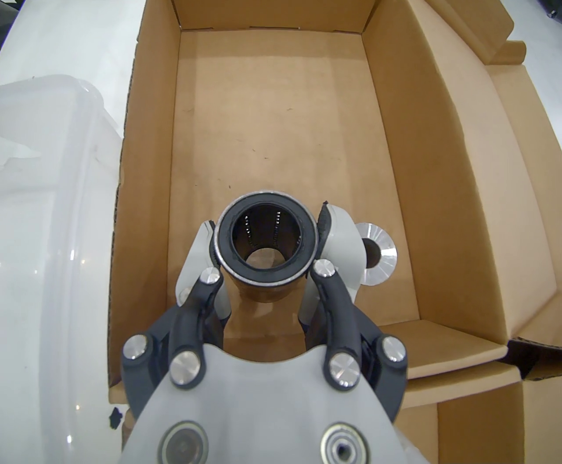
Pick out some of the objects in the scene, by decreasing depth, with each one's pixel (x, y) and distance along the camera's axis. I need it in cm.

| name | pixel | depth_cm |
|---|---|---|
| brown cardboard box | [421, 120] | 16.3 |
| silver metal ring | [372, 235] | 13.0 |

